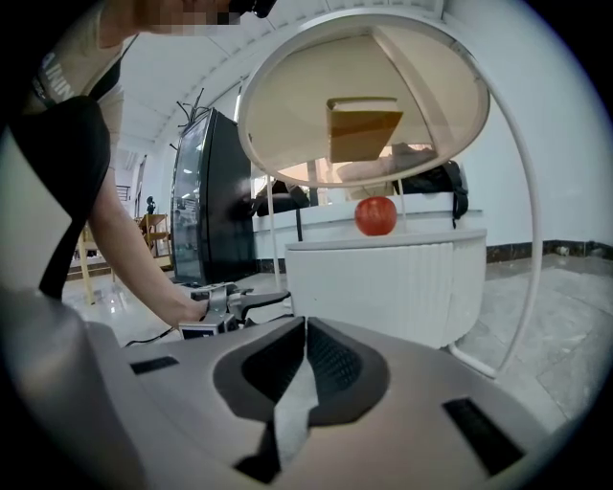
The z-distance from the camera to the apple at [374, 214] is 23.6cm.
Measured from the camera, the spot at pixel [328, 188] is 64.1cm away.
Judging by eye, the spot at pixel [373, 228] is 24.6cm from the camera.
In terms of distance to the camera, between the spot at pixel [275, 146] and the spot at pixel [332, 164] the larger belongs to the spot at pixel [332, 164].
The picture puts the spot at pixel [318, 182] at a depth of 57.4cm.
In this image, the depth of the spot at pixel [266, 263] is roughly 101.6cm.
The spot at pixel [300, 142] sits 33.9cm from the camera.
